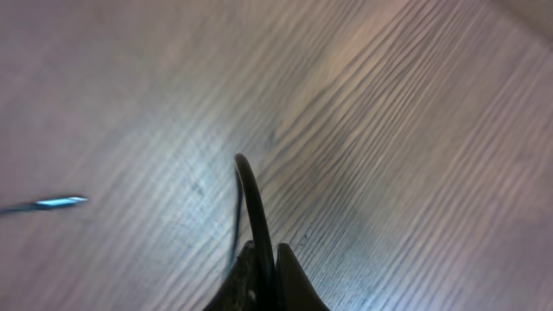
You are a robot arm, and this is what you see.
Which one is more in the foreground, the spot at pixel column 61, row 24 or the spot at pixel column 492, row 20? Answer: the spot at pixel column 61, row 24
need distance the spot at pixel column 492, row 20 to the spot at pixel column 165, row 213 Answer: approx. 15 inches
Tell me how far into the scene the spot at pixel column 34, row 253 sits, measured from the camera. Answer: approx. 10 inches
